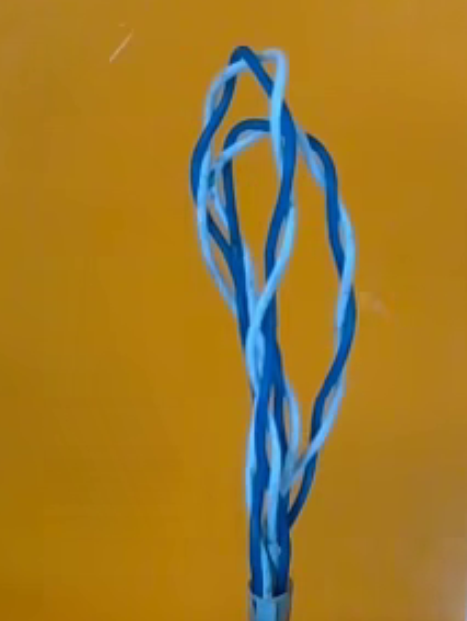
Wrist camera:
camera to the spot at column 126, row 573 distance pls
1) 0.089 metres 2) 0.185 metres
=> 2) 0.185 metres
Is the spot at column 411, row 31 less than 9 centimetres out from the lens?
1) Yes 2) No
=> 2) No
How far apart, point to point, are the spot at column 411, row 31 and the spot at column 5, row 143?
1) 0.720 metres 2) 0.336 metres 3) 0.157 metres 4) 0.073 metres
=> 4) 0.073 metres
